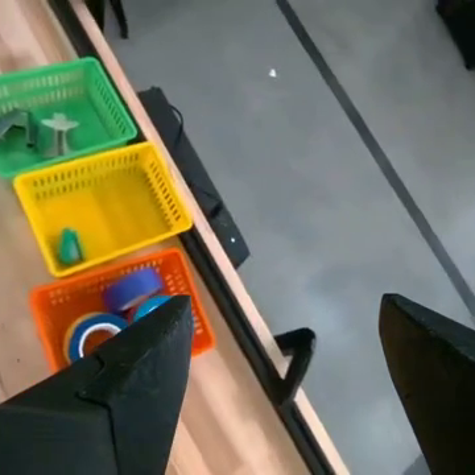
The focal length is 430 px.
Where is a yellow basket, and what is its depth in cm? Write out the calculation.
Position in the image: (104, 195)
Opposite edges: (84, 157), (122, 254)
Size in pixels = sqrt((122 - 84)^2 + (254 - 157)^2) = 104 px
Real size ≈ 11.5 cm
Distance = focal length * real size / size in pixels = 430 * 11.5 / 104 = 47.5 cm
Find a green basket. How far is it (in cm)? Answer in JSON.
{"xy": [66, 87], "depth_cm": 51.5}
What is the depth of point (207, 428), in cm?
46.7
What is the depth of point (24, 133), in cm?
49.2
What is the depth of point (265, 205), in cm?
160.5
